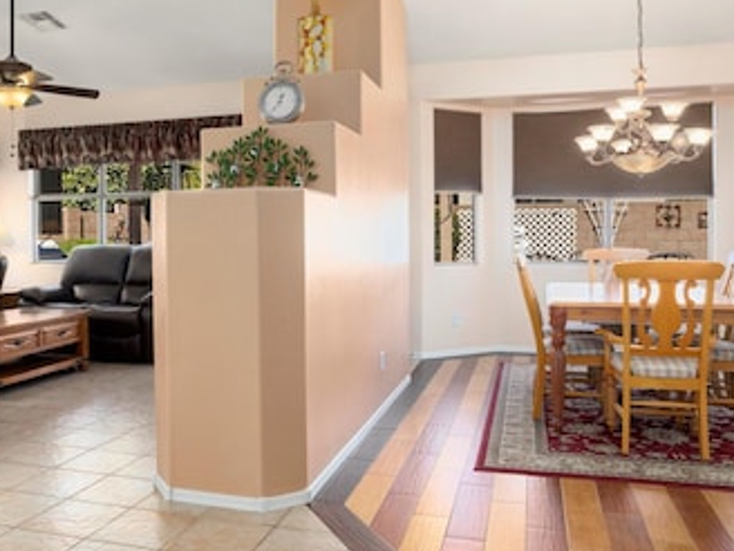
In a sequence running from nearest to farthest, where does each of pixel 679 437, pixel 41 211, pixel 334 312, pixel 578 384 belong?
1. pixel 334 312
2. pixel 679 437
3. pixel 578 384
4. pixel 41 211

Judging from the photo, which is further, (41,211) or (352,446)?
(41,211)

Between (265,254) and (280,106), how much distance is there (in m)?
0.96

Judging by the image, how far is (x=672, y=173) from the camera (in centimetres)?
641

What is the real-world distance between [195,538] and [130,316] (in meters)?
3.85

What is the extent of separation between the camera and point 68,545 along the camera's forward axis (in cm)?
254

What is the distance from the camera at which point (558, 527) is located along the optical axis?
111 inches

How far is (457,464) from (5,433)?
259 cm

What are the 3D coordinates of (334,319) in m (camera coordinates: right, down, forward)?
(-0.17, 0.21, 3.39)

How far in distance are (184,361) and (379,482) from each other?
42.7 inches

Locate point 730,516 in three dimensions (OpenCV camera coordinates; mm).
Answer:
(1446, 958, 2957)

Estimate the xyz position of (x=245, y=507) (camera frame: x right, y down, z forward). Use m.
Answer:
(-0.52, 0.97, 2.91)

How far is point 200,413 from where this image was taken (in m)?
2.92

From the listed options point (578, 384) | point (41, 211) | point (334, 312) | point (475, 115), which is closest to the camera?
point (334, 312)

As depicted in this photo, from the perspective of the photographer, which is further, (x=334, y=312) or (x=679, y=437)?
(x=679, y=437)

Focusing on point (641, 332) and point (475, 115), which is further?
point (475, 115)

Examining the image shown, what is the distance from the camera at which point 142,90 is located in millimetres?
7347

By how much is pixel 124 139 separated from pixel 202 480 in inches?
209

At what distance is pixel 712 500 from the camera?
312 cm

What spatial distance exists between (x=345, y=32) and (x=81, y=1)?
2560 millimetres

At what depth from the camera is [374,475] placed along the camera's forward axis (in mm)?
3358

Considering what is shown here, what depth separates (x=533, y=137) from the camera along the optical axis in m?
6.63

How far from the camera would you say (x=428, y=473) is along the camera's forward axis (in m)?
3.40
